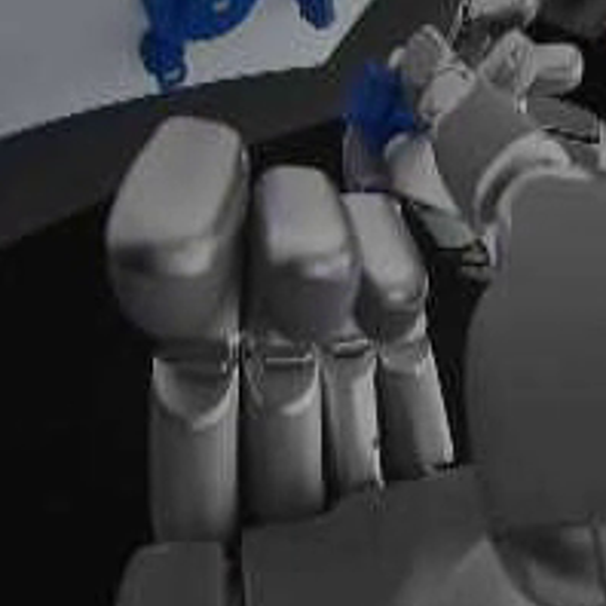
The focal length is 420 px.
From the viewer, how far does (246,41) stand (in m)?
0.24

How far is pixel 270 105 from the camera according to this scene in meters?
0.36

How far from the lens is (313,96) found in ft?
1.30

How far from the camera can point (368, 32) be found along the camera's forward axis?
0.34 m

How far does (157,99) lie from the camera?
0.25 m

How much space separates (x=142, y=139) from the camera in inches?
11.13

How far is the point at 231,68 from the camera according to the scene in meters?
0.26

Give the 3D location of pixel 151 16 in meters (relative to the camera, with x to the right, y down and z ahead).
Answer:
(-0.073, -0.095, 0.165)

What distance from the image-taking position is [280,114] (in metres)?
0.39

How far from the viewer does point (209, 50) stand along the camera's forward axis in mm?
229
